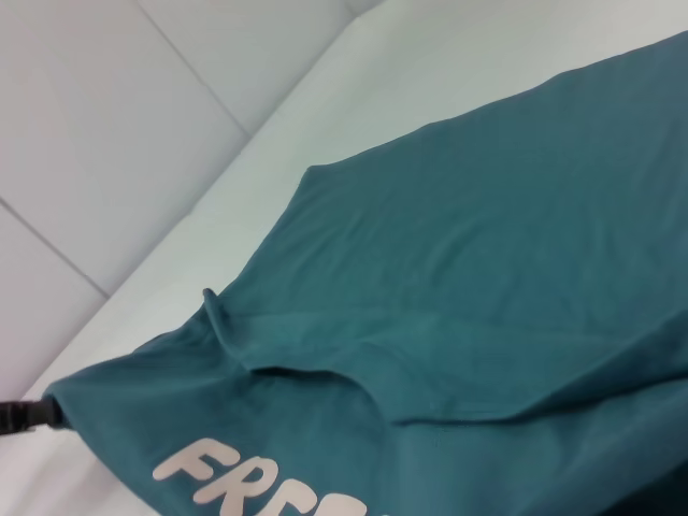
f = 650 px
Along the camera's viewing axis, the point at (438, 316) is 40.7 cm out.
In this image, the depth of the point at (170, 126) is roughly 108.0 cm.
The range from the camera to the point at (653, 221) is 35.0 cm.
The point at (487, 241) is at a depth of 43.8 cm.
